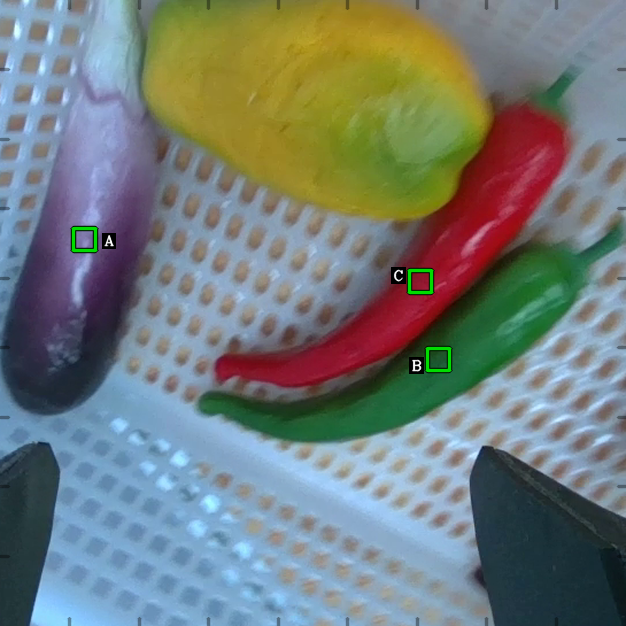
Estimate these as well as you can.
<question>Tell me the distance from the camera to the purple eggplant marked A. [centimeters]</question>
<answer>26.9 centimetres</answer>
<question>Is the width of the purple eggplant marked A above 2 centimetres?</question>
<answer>Yes</answer>
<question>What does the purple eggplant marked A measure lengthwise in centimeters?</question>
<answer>14.8 centimetres</answer>
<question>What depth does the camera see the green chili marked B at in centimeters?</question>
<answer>26.8 centimetres</answer>
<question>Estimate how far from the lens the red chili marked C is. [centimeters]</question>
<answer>25.6 centimetres</answer>
